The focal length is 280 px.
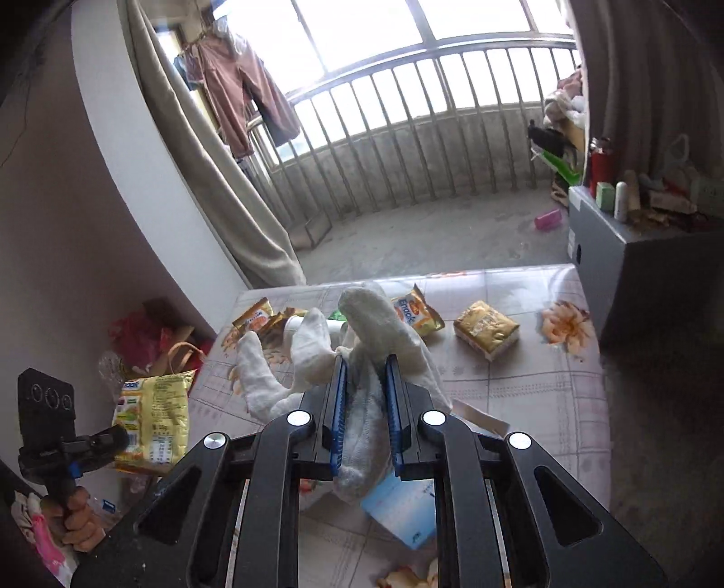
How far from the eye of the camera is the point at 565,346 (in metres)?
0.27

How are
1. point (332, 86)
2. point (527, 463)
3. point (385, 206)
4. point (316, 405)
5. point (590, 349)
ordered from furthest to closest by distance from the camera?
point (385, 206), point (332, 86), point (590, 349), point (316, 405), point (527, 463)

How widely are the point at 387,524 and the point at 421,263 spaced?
1.29 m

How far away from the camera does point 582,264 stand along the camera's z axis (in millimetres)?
687

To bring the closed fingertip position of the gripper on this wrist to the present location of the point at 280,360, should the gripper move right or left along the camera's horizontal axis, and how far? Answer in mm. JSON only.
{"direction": "left", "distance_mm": 157}

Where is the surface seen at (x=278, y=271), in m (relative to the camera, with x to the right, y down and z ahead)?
(-0.445, -0.138, 1.310)

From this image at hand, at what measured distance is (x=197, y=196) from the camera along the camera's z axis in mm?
1033

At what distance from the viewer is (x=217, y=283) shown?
102.4cm

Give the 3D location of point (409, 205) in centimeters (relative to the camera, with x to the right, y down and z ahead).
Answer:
(29.6, -70.4, 200.4)

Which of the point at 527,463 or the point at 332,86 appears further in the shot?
the point at 332,86

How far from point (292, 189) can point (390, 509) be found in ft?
7.43

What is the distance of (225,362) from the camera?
527 mm

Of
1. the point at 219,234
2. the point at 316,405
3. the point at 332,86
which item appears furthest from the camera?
the point at 332,86

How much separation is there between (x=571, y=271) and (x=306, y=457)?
0.45m

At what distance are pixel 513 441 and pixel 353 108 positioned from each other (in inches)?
83.72

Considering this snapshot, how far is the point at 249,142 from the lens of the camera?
1.38 meters

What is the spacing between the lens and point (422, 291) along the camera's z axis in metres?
0.44

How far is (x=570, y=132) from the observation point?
79.4 centimetres

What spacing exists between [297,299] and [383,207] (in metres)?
1.71

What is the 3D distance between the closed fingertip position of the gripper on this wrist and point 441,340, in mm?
248

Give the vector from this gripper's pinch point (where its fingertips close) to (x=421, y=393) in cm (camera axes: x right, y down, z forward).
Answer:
(1.7, -0.3, -3.4)

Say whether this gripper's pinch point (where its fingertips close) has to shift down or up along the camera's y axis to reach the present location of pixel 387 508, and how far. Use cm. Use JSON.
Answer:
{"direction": "down", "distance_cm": 14.3}

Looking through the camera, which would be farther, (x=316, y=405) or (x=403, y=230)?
(x=403, y=230)

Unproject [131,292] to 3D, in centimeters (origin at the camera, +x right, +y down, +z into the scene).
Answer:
(-101.0, -2.8, 86.3)

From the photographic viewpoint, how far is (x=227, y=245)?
3.758 ft

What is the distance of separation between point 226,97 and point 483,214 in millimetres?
1729
